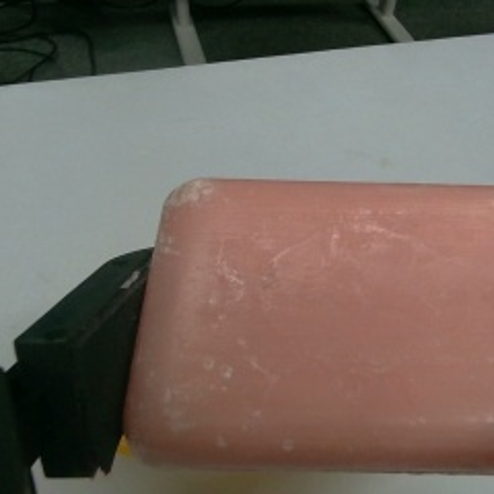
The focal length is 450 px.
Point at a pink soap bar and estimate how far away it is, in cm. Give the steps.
Position in the image: (359, 344)
Endpoints: (362, 469), (370, 183)
Apparent size = √((370 - 362)² + (469 - 183)²) = 286 px
True size ≈ 5.0 cm
Depth = focal length · true size / apparent size = 450 · 5.0 / 286 = 7.9 cm
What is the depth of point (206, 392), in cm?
6.9
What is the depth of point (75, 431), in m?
0.07
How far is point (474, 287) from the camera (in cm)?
7.7
